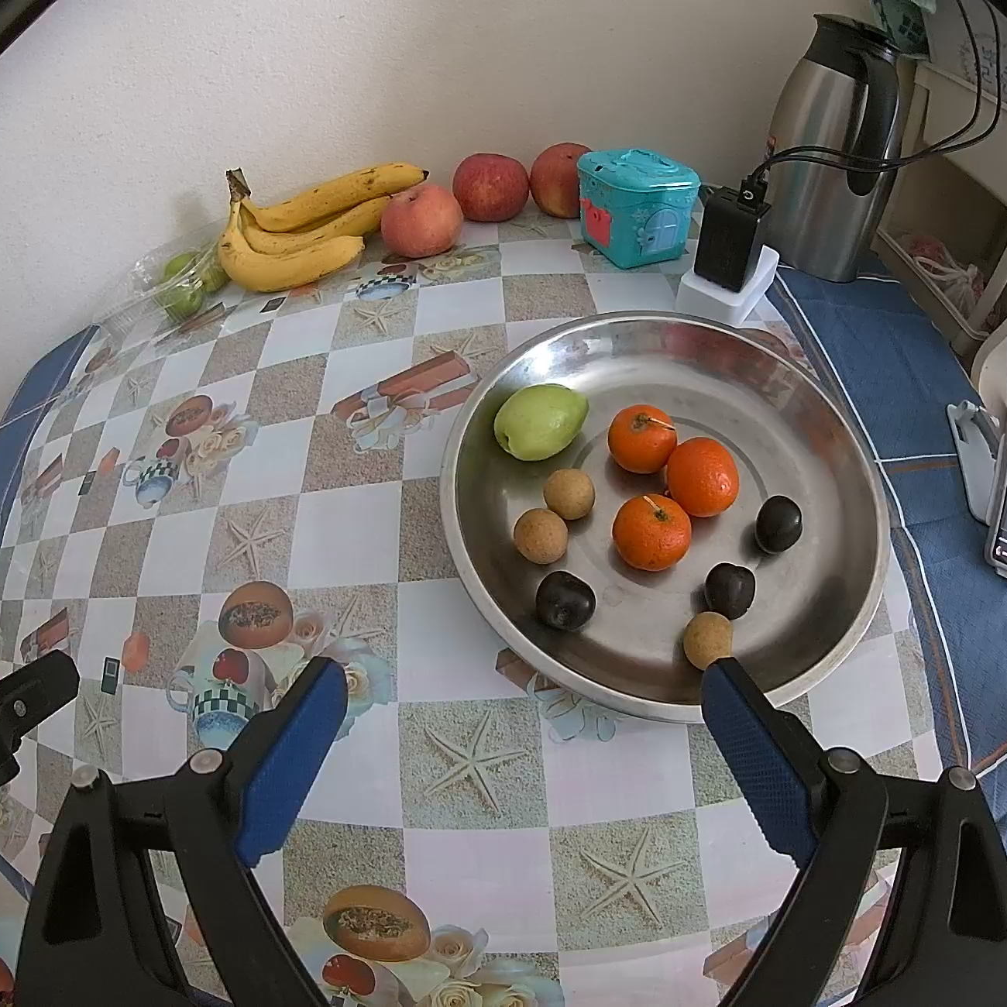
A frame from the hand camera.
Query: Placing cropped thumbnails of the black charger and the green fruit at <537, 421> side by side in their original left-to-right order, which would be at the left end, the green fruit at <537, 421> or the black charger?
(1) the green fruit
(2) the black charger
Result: 1
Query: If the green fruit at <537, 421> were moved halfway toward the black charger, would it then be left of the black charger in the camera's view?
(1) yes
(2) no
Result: 1
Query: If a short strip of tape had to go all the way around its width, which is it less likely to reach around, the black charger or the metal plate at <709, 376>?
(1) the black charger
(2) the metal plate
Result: 2
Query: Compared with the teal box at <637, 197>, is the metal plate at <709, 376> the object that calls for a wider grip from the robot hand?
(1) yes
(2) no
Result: 1
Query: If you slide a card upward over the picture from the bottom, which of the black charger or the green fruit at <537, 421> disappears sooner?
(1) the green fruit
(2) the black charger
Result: 1
